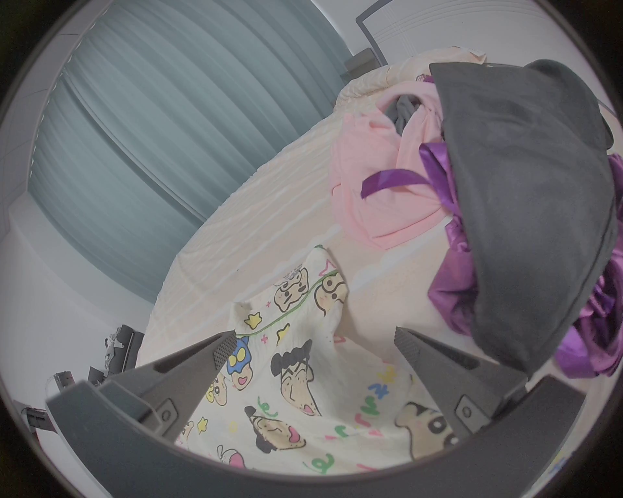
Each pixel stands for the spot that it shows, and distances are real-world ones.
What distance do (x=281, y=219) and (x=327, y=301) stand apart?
7.87 inches

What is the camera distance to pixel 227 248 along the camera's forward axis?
0.392 metres

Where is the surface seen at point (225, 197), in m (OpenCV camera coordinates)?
(-0.685, -0.406, 1.220)

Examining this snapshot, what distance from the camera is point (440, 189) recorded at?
109mm

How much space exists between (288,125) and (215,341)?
4.390 ft

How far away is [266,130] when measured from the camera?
101.3 cm

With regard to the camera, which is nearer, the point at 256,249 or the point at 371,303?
the point at 371,303

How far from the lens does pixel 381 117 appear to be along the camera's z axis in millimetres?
146

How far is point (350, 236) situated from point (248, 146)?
123.0 centimetres

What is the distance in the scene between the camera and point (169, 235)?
1252 millimetres

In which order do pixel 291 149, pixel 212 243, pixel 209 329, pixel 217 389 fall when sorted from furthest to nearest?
pixel 291 149
pixel 212 243
pixel 209 329
pixel 217 389

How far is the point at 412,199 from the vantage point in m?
0.131

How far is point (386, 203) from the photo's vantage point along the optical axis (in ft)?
0.457

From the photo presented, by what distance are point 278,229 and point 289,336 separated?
191 mm

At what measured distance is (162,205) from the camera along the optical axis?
108.4 cm

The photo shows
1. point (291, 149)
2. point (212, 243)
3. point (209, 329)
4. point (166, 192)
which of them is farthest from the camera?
point (166, 192)

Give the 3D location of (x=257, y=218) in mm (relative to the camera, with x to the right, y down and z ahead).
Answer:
(-125, -73, 382)

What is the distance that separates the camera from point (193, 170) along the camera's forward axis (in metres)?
1.027

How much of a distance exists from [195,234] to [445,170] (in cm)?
118.5

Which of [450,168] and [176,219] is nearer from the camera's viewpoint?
[450,168]

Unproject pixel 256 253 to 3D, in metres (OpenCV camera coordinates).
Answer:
(-0.093, 0.008, 0.281)

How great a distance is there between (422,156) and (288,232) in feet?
0.653

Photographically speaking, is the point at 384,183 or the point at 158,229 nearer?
the point at 384,183
